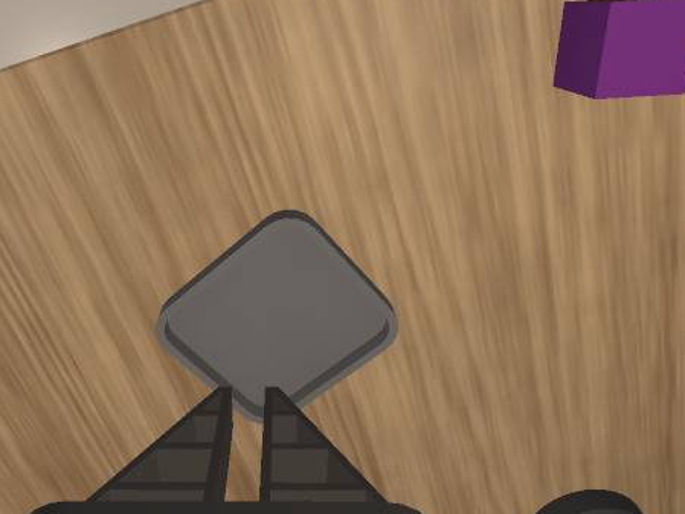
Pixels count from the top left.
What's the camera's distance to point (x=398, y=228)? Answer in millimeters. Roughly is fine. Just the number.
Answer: 325
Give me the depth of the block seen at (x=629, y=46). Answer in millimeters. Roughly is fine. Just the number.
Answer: 253
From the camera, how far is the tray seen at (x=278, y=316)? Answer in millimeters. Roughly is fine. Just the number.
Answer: 339
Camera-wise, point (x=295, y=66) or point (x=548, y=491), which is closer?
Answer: point (x=295, y=66)
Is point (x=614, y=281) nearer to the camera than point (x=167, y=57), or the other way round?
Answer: point (x=167, y=57)
